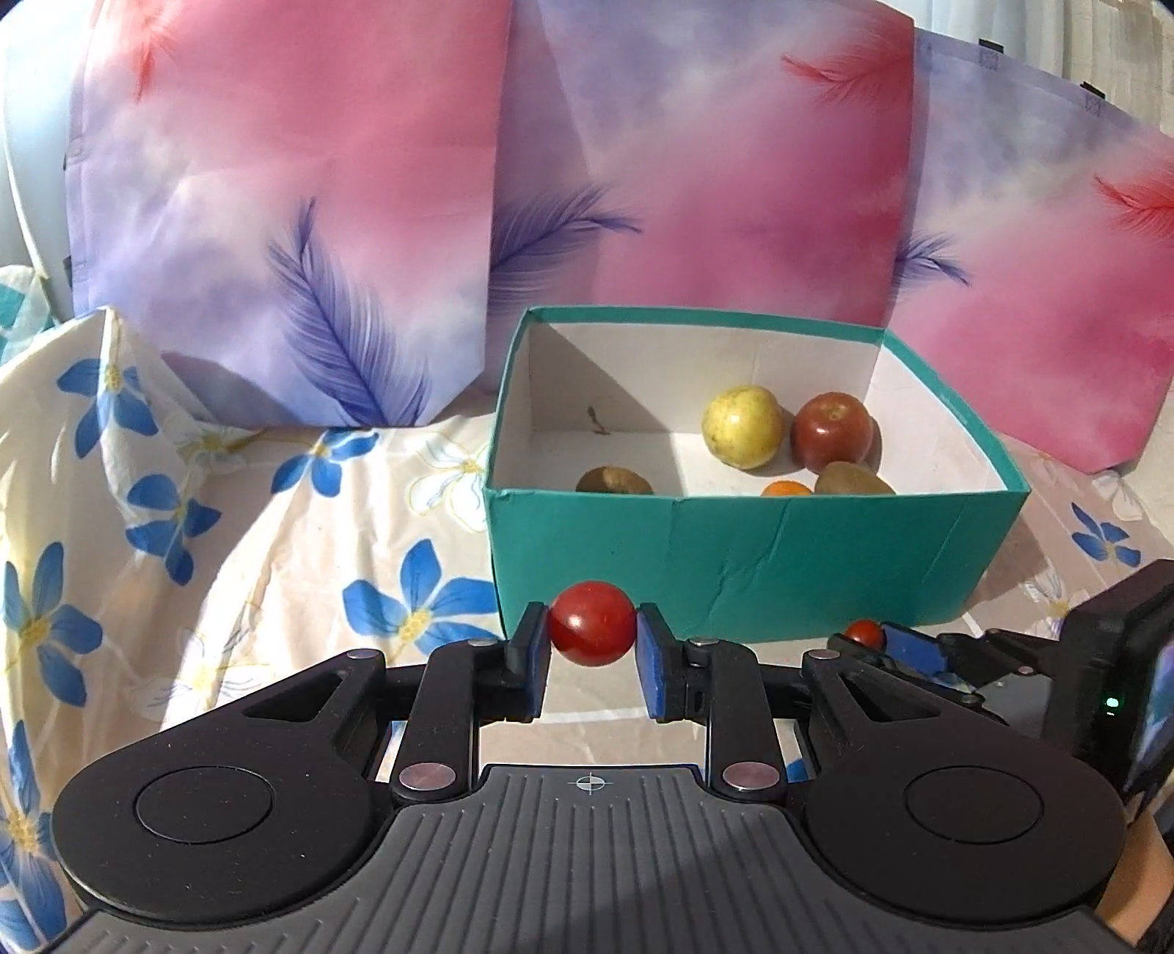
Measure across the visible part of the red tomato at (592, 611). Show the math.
Physical size ≈ 2.1 cm
Opposite edges: (592, 580), (592, 666)
Size in the image = 666 − 580 = 86 px
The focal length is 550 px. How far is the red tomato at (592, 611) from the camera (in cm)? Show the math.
Depth = focal length × physical size ÷ size in the image = 550 × 2.1 ÷ 86 = 13.4 cm
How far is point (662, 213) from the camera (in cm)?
42.6
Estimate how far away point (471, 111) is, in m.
0.33
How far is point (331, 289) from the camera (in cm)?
38.5
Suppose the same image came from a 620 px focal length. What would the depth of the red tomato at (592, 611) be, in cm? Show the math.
Depth = focal length × physical size ÷ size in the image = 620 × 2.1 ÷ 86 = 15.1 cm
